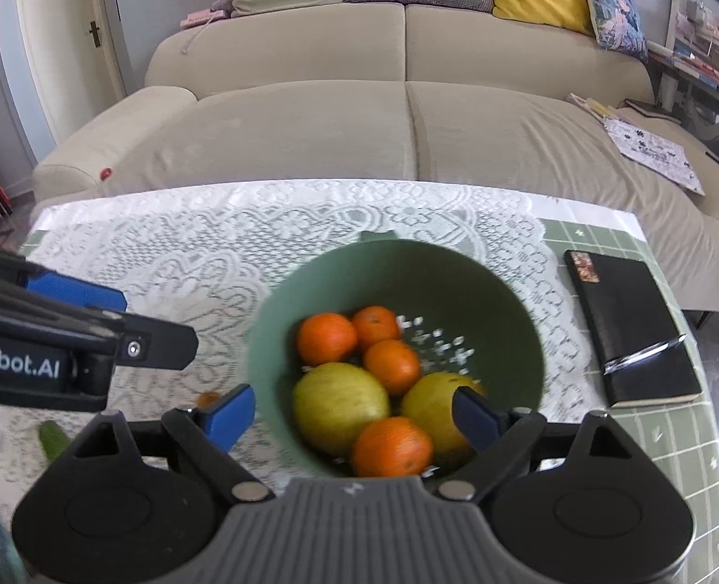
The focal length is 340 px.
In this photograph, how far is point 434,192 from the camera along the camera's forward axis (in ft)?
1.60

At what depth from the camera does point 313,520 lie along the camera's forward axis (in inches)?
1.82

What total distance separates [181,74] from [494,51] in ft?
3.61

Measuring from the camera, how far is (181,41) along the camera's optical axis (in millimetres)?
948

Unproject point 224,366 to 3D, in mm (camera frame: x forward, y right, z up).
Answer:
(306, -126, -69)

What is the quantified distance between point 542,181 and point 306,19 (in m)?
0.94

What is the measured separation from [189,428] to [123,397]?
0.29m

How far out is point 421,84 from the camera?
2.955ft

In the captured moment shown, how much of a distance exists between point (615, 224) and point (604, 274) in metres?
0.18

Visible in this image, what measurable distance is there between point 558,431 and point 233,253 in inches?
15.93

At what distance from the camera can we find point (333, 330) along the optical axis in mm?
263

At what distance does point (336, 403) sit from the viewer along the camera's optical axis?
0.22 m

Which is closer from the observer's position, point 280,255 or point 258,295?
point 258,295

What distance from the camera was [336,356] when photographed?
0.26m

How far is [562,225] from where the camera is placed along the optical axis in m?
0.44

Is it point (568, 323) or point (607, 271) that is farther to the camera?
point (607, 271)

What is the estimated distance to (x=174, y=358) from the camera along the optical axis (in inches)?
4.74

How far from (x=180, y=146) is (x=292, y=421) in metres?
0.70

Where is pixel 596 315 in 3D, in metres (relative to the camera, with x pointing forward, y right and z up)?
(0.313, 0.252, -0.023)

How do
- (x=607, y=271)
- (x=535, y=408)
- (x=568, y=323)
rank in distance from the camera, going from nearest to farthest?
(x=535, y=408)
(x=568, y=323)
(x=607, y=271)

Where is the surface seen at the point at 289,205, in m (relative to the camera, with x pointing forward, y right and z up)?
(0.477, -0.097, 0.121)

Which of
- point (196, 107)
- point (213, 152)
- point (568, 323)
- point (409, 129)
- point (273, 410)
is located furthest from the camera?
point (196, 107)

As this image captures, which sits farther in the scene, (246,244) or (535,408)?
(246,244)
